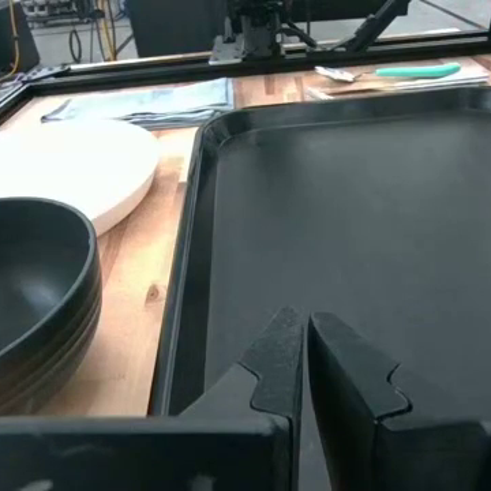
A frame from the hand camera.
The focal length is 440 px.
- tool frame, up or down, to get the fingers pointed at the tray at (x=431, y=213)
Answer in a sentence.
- Go down.
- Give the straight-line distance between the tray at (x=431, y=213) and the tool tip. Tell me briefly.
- 27.5 cm away.
